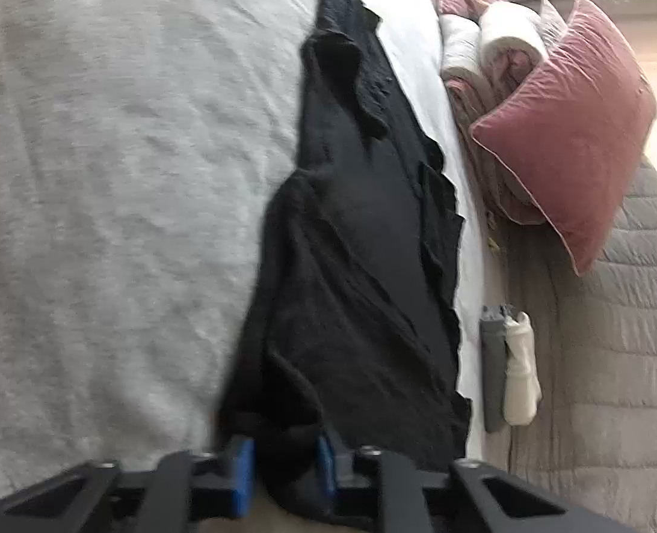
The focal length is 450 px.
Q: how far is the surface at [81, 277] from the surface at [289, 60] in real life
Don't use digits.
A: one hundred seventy-five millimetres
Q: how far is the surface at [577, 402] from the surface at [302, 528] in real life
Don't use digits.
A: nine hundred twenty-five millimetres
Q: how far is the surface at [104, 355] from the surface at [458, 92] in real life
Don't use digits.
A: nine hundred ninety-eight millimetres
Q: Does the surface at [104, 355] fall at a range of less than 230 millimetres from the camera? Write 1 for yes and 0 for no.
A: 1
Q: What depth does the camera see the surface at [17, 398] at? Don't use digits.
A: seventy-two millimetres
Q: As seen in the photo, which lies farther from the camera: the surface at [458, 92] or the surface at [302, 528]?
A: the surface at [458, 92]
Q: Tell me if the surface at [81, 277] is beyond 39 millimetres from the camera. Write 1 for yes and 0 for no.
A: 1
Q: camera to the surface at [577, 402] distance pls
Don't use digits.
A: eight hundred sixty-one millimetres
